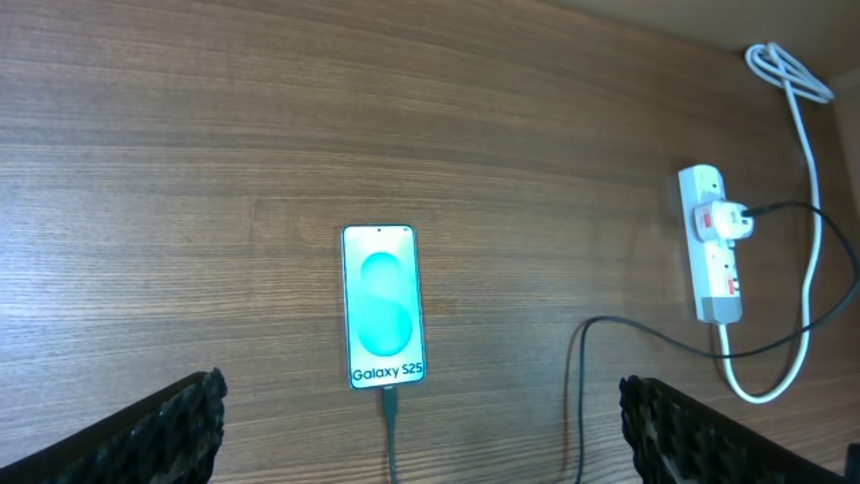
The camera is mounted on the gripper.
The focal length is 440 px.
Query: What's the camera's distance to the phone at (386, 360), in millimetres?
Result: 387 millimetres
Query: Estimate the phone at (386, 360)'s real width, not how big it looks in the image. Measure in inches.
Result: 2.7 inches
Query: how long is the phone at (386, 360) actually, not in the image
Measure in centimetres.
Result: 14.3 centimetres
